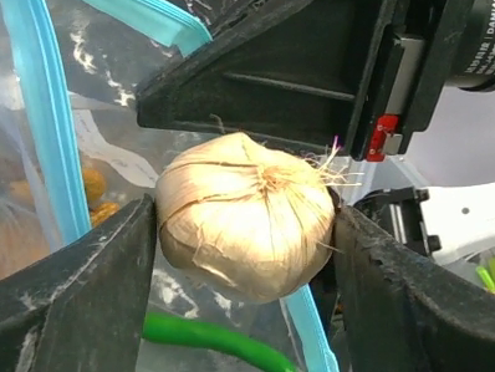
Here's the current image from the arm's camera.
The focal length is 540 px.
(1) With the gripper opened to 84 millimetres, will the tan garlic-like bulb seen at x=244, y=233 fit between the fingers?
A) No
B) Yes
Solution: B) Yes
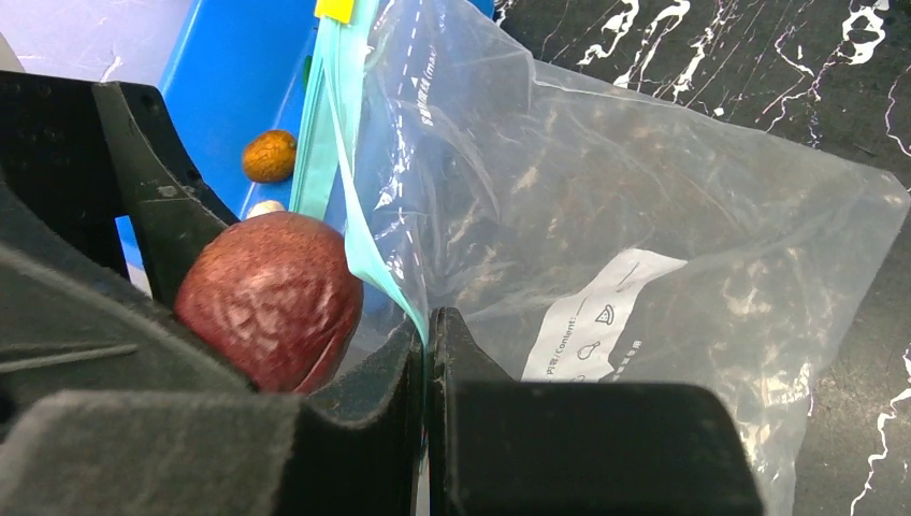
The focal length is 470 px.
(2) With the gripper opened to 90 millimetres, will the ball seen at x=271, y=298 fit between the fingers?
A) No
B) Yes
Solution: B) Yes
